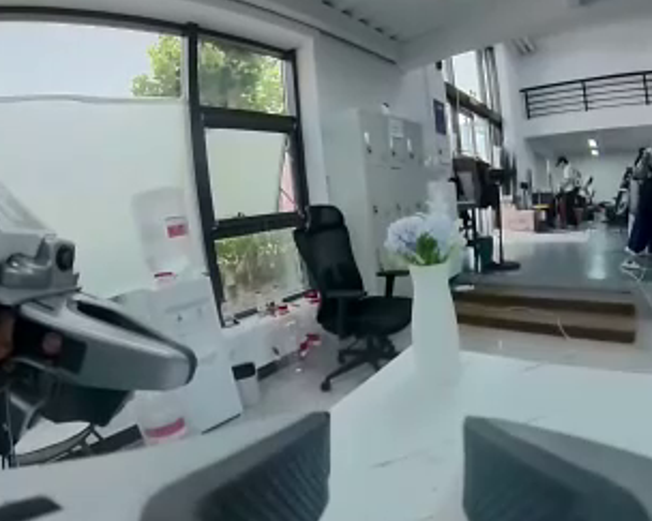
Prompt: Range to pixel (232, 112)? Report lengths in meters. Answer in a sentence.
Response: Seen from the camera, pixel (232, 112) lies at a depth of 2.402 meters.

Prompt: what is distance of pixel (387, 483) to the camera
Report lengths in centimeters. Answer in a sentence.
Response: The estimated depth of pixel (387, 483) from the camera is 37.2 centimeters.

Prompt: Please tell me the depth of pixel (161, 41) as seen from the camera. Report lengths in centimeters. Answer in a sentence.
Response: The z-distance from the camera to pixel (161, 41) is 203.2 centimeters.

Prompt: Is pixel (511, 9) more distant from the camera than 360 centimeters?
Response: no

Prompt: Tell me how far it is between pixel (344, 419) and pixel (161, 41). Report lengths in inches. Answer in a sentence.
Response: The real-world distance between pixel (344, 419) and pixel (161, 41) is approximately 104.7 inches.

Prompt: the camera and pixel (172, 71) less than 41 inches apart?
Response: no

